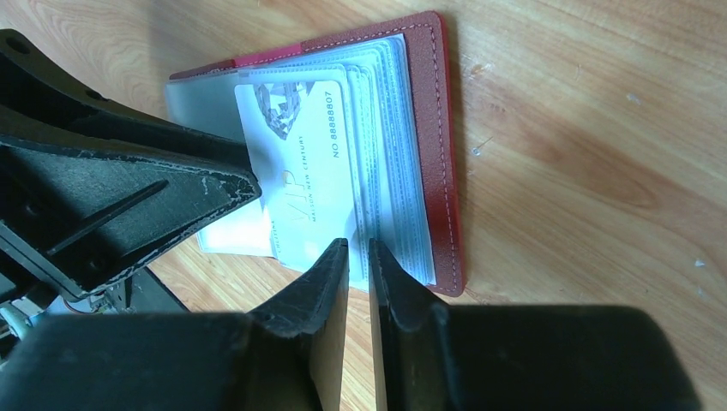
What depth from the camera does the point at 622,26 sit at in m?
0.092

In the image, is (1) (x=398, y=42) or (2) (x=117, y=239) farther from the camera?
(2) (x=117, y=239)

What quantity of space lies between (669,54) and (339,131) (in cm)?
9.6

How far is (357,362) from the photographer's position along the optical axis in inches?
8.05

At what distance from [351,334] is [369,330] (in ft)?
0.048

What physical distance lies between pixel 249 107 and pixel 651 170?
140mm

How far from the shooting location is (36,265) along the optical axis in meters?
0.137

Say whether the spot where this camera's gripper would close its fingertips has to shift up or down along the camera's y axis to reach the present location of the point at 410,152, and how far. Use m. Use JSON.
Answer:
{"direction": "up", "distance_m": 0.036}

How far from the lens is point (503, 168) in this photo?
0.121 meters

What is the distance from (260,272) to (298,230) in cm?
7.6

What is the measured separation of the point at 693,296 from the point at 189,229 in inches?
6.86

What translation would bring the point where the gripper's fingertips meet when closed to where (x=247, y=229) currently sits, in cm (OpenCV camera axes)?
(-5.2, -0.4, 4.0)

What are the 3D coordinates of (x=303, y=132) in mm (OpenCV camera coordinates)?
(-22, -28, 144)

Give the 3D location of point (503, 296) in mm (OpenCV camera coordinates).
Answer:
(54, 35, 138)

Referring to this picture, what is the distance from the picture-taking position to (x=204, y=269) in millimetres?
267

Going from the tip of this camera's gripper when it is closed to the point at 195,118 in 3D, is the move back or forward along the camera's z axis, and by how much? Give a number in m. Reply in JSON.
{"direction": "forward", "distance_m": 0.036}

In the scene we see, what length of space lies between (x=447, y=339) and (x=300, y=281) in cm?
7.0

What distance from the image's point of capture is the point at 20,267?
14.0 cm

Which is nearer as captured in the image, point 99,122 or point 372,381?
point 99,122

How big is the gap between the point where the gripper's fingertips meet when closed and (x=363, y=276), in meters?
0.020

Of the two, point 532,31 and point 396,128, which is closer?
point 532,31

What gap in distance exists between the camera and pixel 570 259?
0.393 ft

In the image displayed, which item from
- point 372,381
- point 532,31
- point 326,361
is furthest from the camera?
point 372,381

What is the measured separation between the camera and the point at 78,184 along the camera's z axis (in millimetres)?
137

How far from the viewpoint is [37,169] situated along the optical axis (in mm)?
133

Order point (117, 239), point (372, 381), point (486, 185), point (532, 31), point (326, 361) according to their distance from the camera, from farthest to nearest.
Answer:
1. point (372, 381)
2. point (117, 239)
3. point (486, 185)
4. point (532, 31)
5. point (326, 361)

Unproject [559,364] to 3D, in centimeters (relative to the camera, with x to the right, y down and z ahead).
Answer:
(1.7, 1.3, 3.0)
